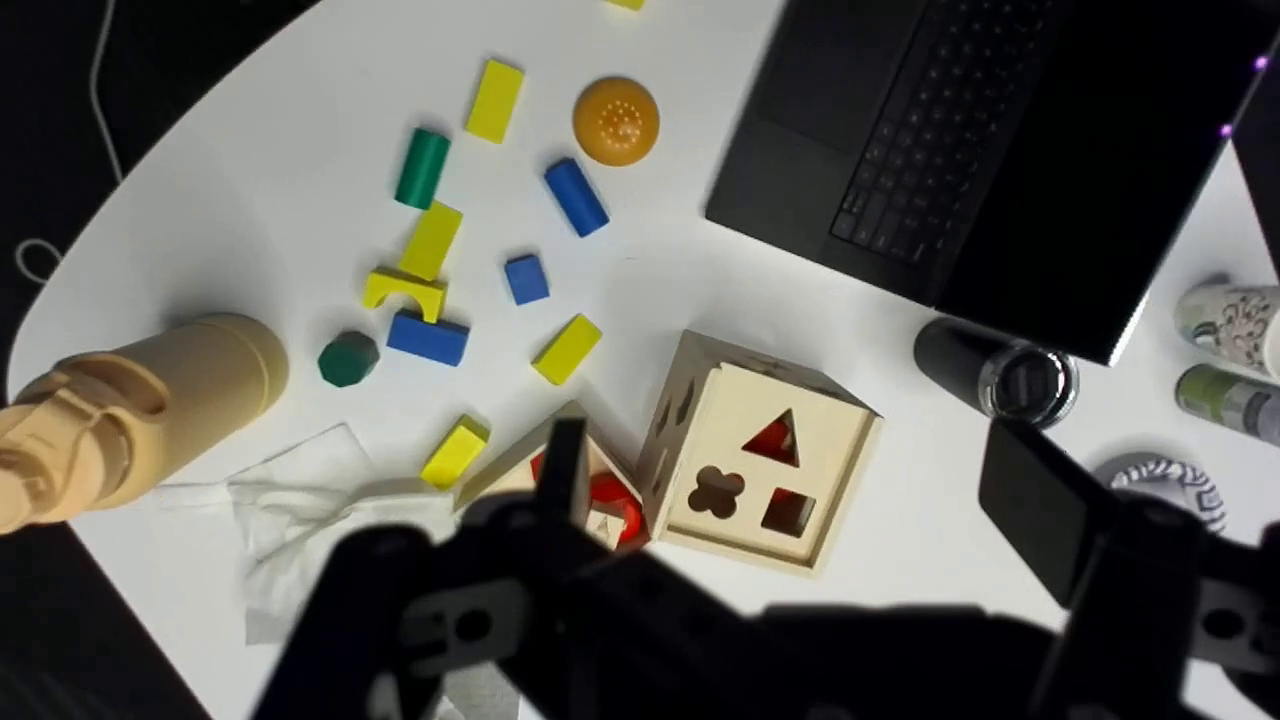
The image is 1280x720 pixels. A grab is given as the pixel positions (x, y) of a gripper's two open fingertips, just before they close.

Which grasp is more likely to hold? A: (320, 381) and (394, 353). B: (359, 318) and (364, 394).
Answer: B

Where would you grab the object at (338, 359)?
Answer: [[344, 399], [359, 313]]

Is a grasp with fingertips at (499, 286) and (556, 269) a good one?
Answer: Yes

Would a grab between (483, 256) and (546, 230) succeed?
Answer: No

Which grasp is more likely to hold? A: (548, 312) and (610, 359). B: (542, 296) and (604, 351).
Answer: A

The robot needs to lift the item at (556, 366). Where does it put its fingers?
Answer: [[542, 333], [589, 371]]

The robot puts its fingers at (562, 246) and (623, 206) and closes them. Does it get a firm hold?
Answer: Yes

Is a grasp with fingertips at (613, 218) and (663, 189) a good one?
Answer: No

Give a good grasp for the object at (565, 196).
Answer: [[551, 212], [602, 182]]

